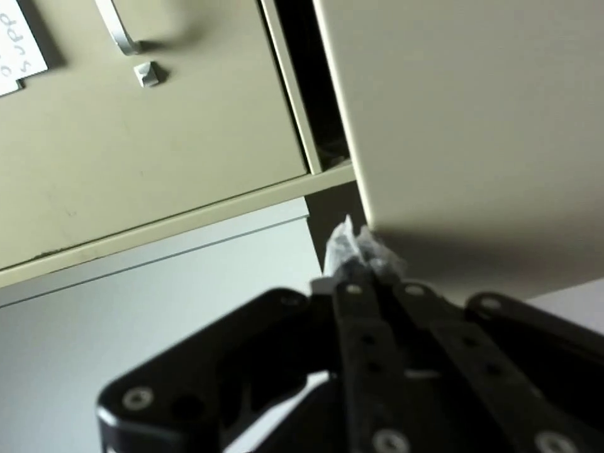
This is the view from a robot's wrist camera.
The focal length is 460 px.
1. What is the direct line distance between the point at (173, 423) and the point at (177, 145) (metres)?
I get 0.309 m.
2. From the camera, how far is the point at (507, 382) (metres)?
The point at (507, 382) sits about 0.087 m away.
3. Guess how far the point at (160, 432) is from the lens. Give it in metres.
I'd say 0.078 m.
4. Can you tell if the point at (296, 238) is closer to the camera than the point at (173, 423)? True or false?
false
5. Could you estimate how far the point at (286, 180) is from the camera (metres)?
0.392 m, roughly.
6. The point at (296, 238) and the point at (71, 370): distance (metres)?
About 0.579 m, straight-line.
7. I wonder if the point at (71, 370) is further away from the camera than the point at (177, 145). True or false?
true
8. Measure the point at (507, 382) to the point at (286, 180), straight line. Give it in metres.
Somewhere around 0.316 m.
